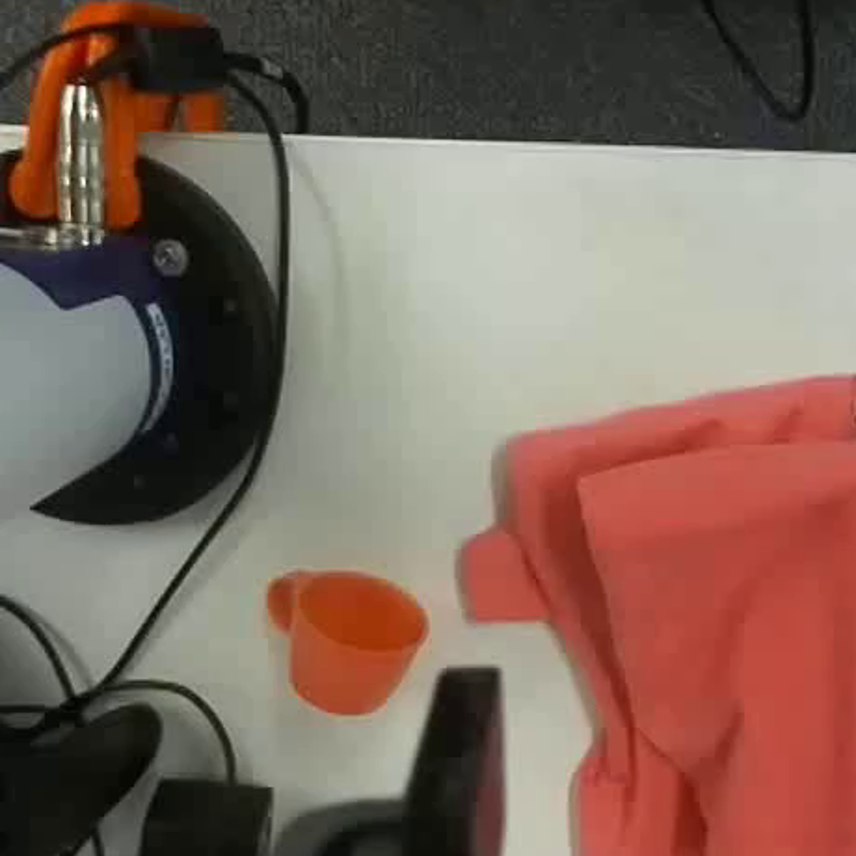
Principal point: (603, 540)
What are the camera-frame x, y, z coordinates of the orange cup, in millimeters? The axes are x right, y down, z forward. -107, 46, 587
